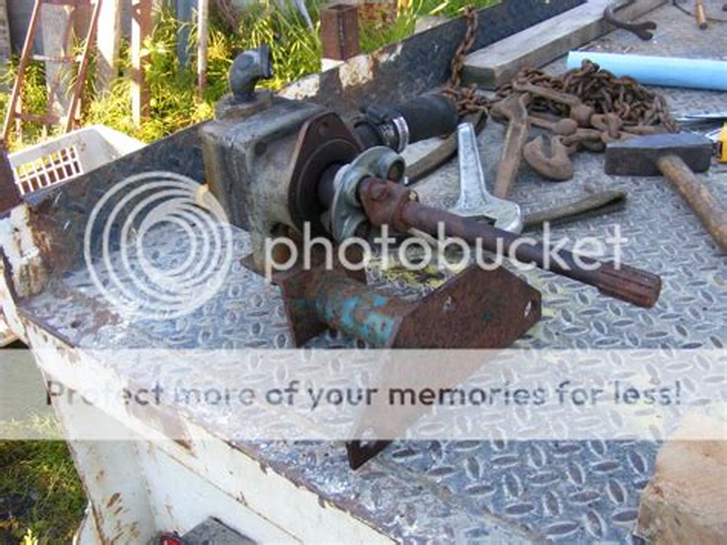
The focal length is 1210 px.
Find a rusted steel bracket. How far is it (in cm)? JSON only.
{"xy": [410, 321], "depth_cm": 118.3}
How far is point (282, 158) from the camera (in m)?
1.216
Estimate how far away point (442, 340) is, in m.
1.222
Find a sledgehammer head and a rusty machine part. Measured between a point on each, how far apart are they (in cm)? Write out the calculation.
Sledgehammer head: at (654, 149), depth ≈ 163.2 cm
Rusty machine part: at (361, 200), depth ≈ 120.5 cm
Gap in the image plane ≈ 40.5 cm
Depth gap = 163.2 − 120.5 = 42.7 cm
Distance = √(gap in the image plane² + depth gap²) = √(40.5² + 42.7²) = 58.9 cm
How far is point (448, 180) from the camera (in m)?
1.693
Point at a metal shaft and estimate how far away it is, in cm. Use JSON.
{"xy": [506, 243], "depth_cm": 114.2}
